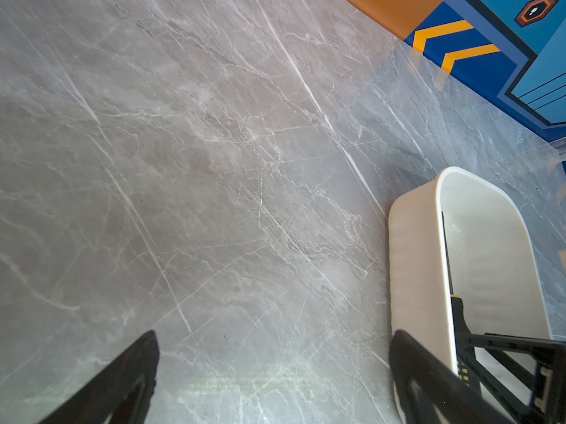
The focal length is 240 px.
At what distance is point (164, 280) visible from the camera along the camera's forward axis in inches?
6.42

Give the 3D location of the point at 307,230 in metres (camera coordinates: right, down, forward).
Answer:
(0.022, 0.016, 0.225)

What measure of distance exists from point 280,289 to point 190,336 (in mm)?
73

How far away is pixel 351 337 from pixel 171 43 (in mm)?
292

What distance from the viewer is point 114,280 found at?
0.493ft

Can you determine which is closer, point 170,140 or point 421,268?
point 170,140

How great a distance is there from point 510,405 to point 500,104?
61.4cm

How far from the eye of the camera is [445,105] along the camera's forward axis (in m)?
0.409

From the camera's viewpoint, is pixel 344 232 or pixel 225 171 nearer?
pixel 225 171

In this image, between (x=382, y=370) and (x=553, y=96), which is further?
(x=553, y=96)

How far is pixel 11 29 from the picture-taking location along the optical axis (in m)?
0.155

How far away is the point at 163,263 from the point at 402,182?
283 mm

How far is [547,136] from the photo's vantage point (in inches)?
25.36

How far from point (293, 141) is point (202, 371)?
0.644ft

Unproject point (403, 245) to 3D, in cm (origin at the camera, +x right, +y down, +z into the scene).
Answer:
(12.1, 3.1, 24.4)

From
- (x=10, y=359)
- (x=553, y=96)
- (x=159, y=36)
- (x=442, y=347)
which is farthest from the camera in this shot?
(x=553, y=96)

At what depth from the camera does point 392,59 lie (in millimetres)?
366

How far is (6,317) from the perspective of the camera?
12.5 cm

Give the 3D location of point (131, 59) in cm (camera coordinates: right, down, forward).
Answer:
(-12.1, -11.4, 18.6)

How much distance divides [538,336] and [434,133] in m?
0.260

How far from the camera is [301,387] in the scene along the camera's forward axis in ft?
0.620

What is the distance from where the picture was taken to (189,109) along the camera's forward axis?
199 mm

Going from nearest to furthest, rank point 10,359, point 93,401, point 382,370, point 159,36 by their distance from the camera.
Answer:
point 93,401 → point 10,359 → point 159,36 → point 382,370
